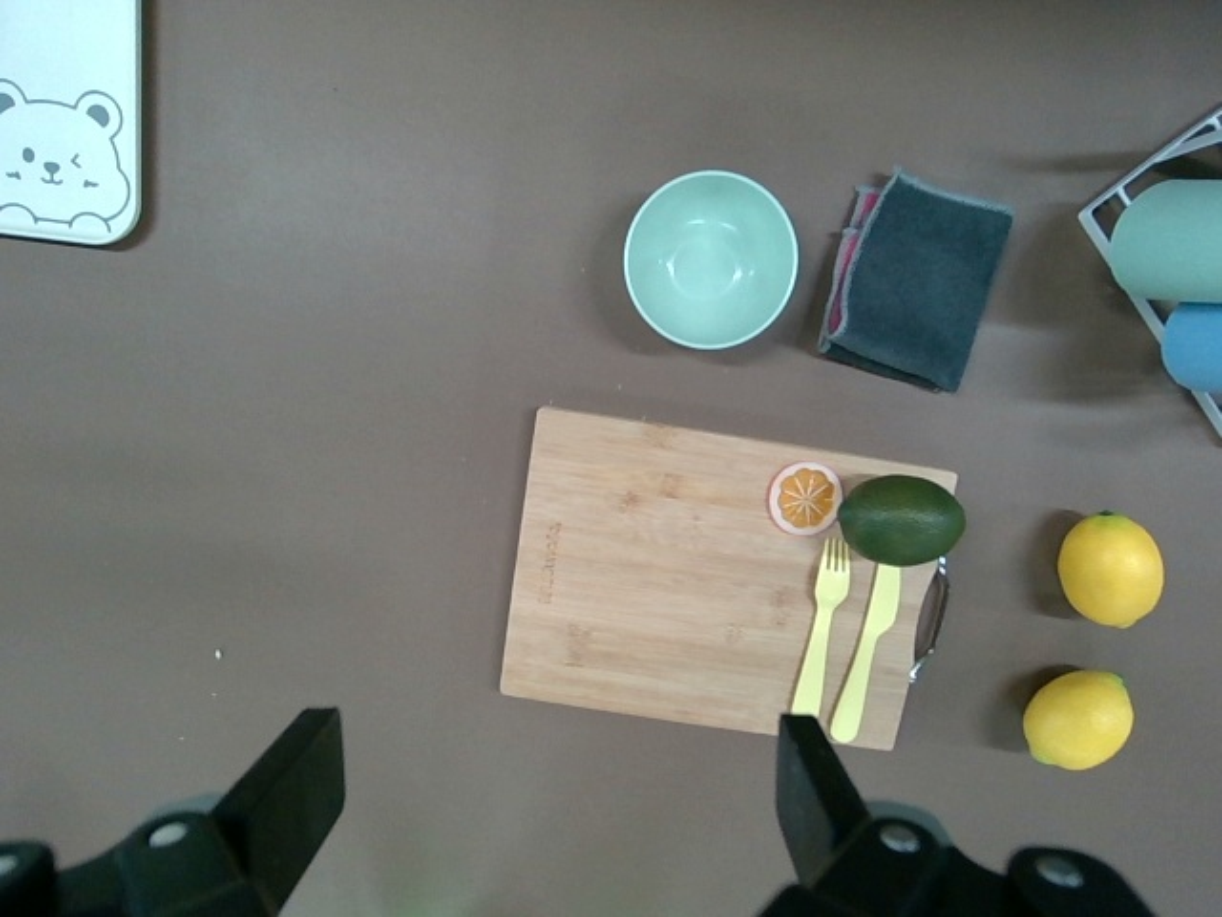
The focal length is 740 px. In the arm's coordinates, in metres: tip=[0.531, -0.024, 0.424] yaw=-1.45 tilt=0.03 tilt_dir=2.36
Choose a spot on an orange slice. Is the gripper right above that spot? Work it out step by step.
Orange slice: pixel (804, 495)
Spot straight below the gripper: (609, 466)
Offset right in the picture: about 0.149 m
Offset up in the picture: about -0.022 m
Picture right, in the arm's axes = (cos(yaw), sin(yaw)) = (cos(-1.45), sin(-1.45)) = (0.121, -0.993)
Picture up, in the arm's axes = (-sin(yaw), cos(yaw)) = (0.993, 0.121)
Move = offset right * picture right + offset up * picture up = 0.149 * (0.121, -0.993) + (-0.022) * (0.993, 0.121) = (-0.004, -0.151) m
New position = tip + move = (0.531, -0.024) + (-0.004, -0.151) = (0.527, -0.175) m
Distance to move = sqrt((-0.004)^2 + (-0.151)^2) = 0.151 m
Lined up (within 0.02 m)? 0.151 >= 0.02, so no
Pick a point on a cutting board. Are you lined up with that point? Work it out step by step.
Cutting board: pixel (659, 602)
Spot straight below the gripper: (609, 466)
Offset right in the picture: about 0.038 m
Offset up in the picture: about -0.109 m
Picture right, in the arm's axes = (cos(yaw), sin(yaw)) = (cos(-1.45), sin(-1.45)) = (0.121, -0.993)
Picture up, in the arm's axes = (-sin(yaw), cos(yaw)) = (0.993, 0.121)
Move = offset right * picture right + offset up * picture up = 0.038 * (0.121, -0.993) + (-0.109) * (0.993, 0.121) = (-0.104, -0.051) m
New position = tip + move = (0.531, -0.024) + (-0.104, -0.051) = (0.427, -0.075) m
Distance to move = sqrt((-0.104)^2 + (-0.051)^2) = 0.116 m
Lined up (within 0.02 m)? 0.116 >= 0.02, so no
